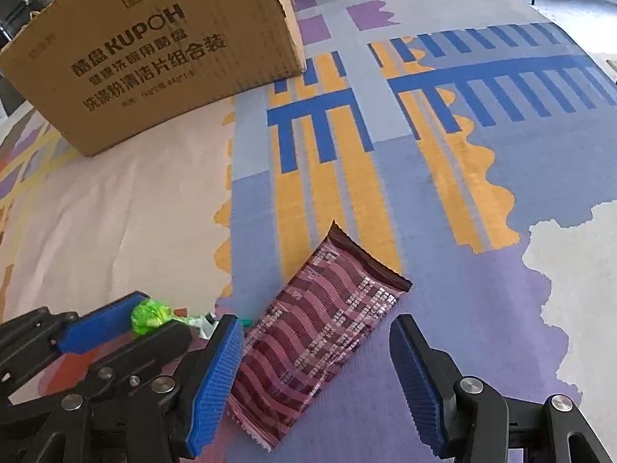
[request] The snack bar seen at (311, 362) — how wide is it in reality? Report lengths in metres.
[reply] 0.039 metres
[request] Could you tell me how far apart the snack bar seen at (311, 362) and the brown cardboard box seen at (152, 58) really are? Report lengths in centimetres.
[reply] 21.9 centimetres
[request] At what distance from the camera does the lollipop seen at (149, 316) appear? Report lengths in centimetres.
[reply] 13.7 centimetres
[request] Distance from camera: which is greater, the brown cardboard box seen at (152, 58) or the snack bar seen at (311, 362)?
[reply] the brown cardboard box
